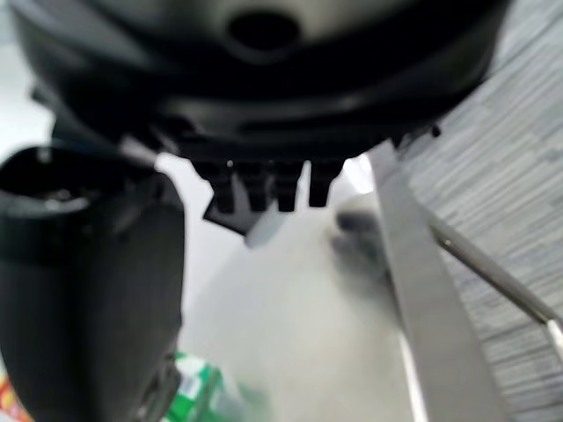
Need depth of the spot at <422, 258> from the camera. I'd say 145 mm.
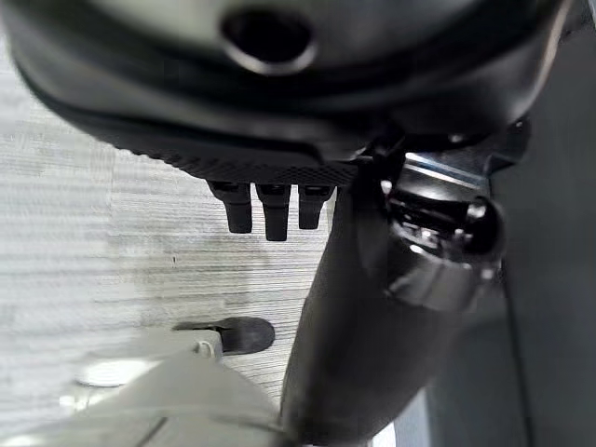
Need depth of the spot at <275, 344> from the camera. I'd say 604 mm.
